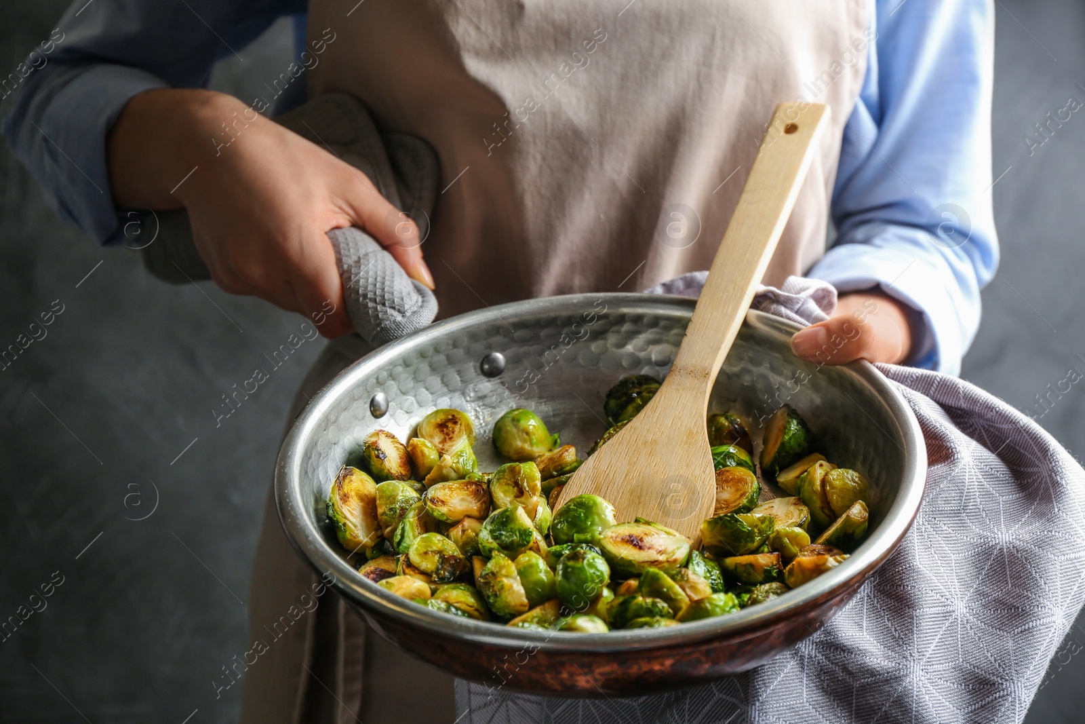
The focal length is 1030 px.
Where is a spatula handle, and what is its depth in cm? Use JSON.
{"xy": [748, 240], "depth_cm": 46.5}
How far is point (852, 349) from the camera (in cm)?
42.9
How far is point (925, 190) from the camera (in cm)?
55.3
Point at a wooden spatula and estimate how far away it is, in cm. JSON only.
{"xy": [678, 409], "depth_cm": 44.6}
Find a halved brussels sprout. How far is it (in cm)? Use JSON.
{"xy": [354, 510], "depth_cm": 41.7}
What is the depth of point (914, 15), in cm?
55.5
